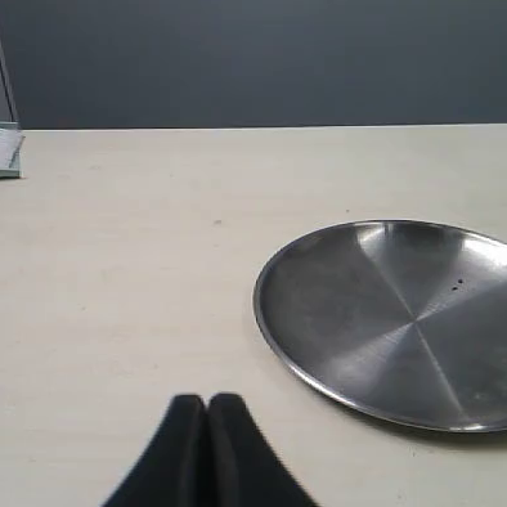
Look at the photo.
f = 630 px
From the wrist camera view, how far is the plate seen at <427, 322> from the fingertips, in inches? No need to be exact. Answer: 12
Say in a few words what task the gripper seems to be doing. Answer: Approaching a round metal plate
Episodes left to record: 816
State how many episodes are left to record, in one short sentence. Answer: There are 816 episodes left to record.
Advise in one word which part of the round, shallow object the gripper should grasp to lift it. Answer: Rim
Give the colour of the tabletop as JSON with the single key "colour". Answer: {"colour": "beige"}
